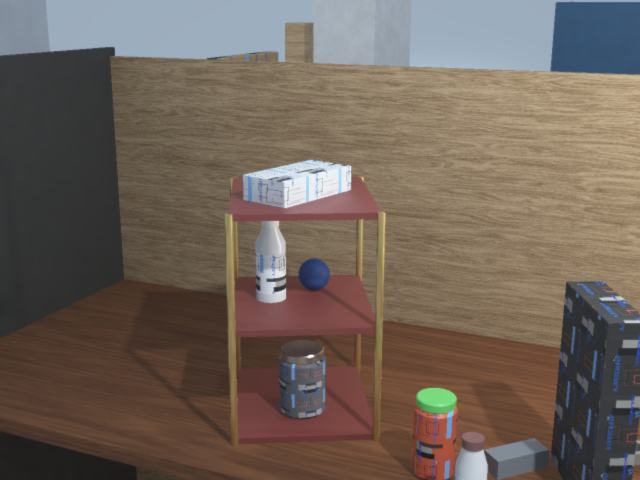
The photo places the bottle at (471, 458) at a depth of 3.7 feet.
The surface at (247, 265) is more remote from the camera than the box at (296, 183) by 2.3 feet.
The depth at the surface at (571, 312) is 4.0 feet.
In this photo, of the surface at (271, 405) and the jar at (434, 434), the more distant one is the surface at (271, 405).
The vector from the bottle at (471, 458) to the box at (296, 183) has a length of 1.6 feet.
